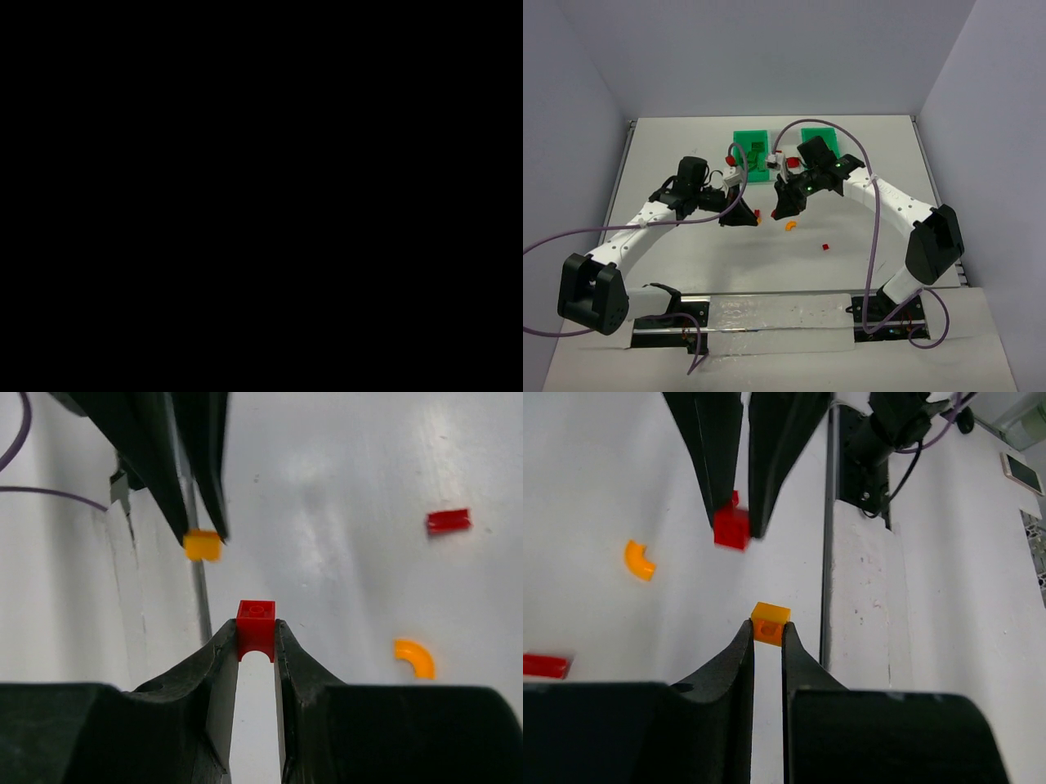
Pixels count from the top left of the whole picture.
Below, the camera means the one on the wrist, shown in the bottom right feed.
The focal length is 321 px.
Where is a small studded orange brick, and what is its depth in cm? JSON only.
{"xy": [771, 621], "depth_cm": 13.9}
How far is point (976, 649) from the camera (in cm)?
50.5
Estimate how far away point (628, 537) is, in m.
0.315
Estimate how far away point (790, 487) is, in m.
0.431
